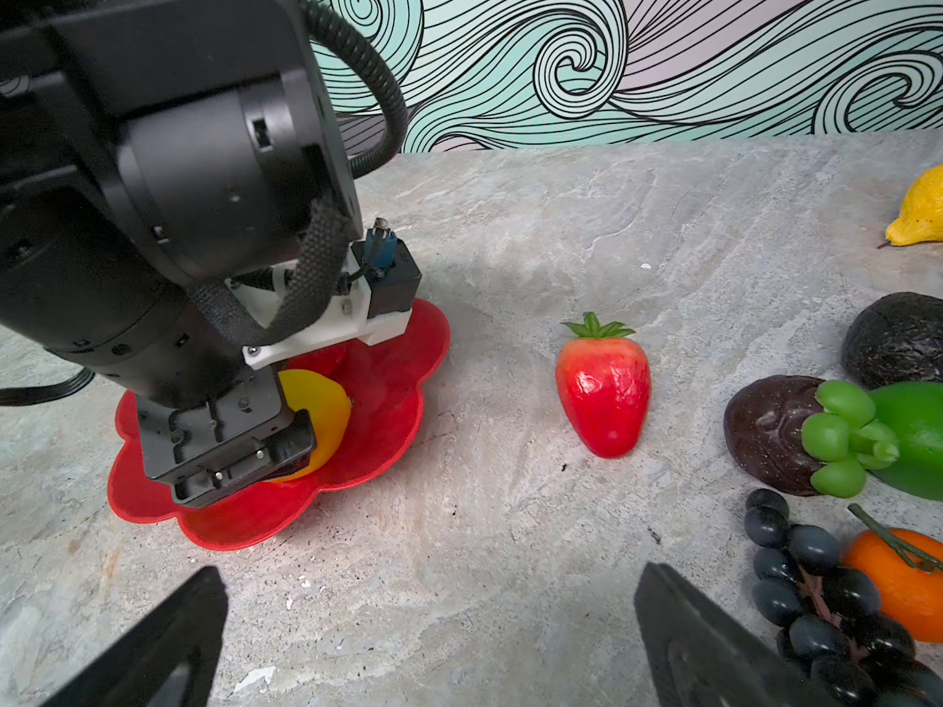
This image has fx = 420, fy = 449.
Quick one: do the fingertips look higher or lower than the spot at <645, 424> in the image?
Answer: The fingertips are lower in the image.
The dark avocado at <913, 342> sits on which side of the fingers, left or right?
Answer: Right!
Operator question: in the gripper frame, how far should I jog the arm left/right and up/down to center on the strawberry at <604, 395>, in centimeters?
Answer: The gripper should go 11.0 cm right and 5.1 cm down.
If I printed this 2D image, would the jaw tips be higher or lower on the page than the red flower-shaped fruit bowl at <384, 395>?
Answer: The jaw tips are lower in the 2D image.
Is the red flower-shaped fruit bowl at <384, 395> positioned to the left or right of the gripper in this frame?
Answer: Left, as far as I can tell.
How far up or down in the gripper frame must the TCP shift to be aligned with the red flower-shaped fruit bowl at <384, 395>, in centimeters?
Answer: It's 9.4 cm down.
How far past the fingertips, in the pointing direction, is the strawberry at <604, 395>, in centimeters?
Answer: Approximately 15.4 cm.
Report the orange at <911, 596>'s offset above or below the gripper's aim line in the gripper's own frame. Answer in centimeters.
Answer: The up/down offset of the orange at <911, 596> from the tool axis, in the tool frame, is 7.6 cm down.
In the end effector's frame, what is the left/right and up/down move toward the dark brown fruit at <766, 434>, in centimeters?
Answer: Go 17.5 cm right and 4.5 cm down.
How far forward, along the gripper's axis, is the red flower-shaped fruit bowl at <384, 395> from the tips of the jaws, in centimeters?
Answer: It's 22.2 cm.
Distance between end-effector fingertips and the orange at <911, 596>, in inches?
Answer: That's about 8.6 in.
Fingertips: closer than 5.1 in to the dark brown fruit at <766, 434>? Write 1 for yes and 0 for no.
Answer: 0
